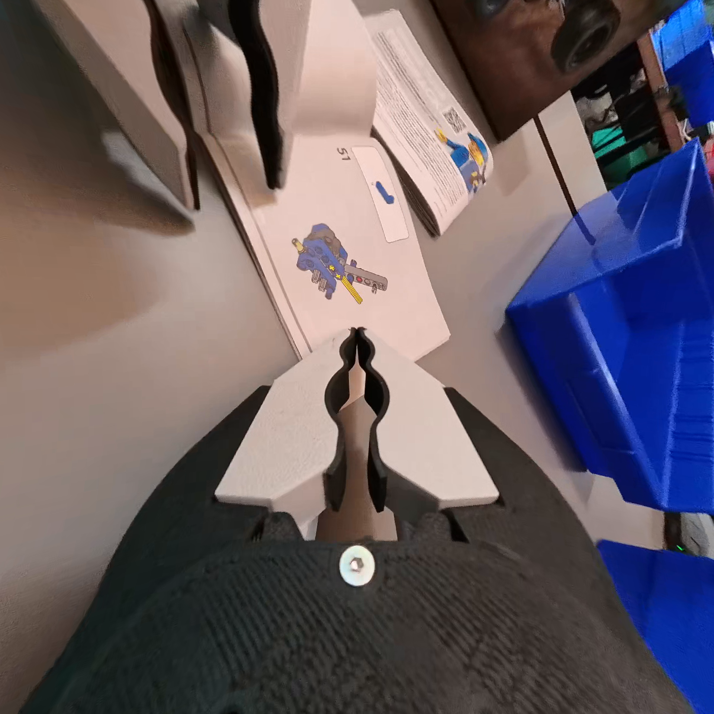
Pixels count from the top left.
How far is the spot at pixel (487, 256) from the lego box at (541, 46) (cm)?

15.5 cm

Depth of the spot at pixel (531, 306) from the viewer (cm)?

21.2 cm

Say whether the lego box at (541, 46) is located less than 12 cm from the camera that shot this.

no

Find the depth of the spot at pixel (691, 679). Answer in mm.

215 mm

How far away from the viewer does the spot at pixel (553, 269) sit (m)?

0.252 m

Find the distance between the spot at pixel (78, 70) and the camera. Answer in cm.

10.6 cm

